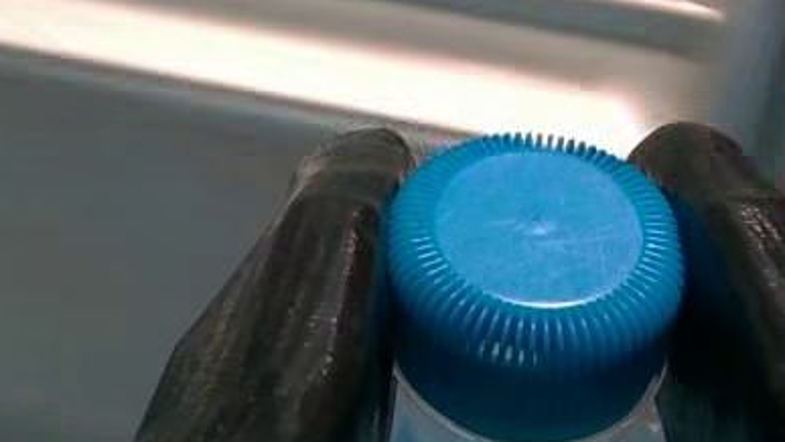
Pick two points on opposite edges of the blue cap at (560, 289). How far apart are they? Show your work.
True span ≈ 2.6 cm
Endpoints: (394, 289), (680, 289)
Span in the image = 680 − 394 = 286 px
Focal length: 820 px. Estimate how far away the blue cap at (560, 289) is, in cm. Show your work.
Distance = focal length × true span / span in the image = 820 × 2.6 / 286 = 7.5 cm
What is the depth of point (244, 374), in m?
0.060
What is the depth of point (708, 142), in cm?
9.1
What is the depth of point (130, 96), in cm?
25.9
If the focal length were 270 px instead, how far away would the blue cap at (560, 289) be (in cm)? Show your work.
Distance = focal length × true span / span in the image = 270 × 2.6 / 286 = 2.5 cm
